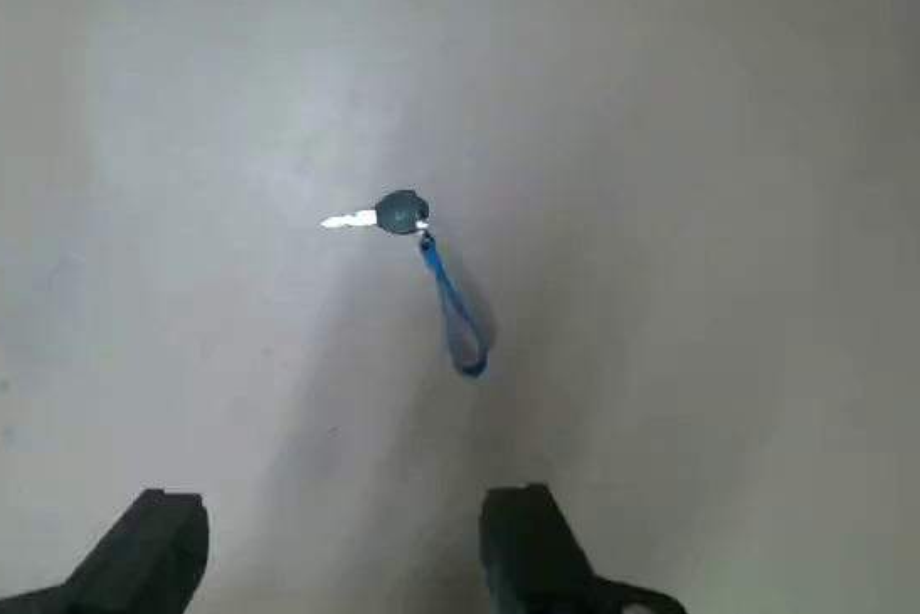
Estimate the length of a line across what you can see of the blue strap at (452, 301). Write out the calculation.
Real span ≈ 10.0 cm
Endpoints: (430, 234), (477, 376)
Apparent span = √((477 − 430)² + (376 − 234)²) = 150 px
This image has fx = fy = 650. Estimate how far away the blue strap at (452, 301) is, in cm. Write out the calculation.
Depth = focal length × real span ÷ apparent span = 650 × 10.0 ÷ 150 = 43.3 cm
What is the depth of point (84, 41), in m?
0.398
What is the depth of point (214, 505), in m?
0.445
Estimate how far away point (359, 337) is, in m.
0.430
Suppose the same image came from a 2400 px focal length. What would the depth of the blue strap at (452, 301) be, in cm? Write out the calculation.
Depth = focal length × real span ÷ apparent span = 2400 × 10.0 ÷ 150 = 160.0 cm
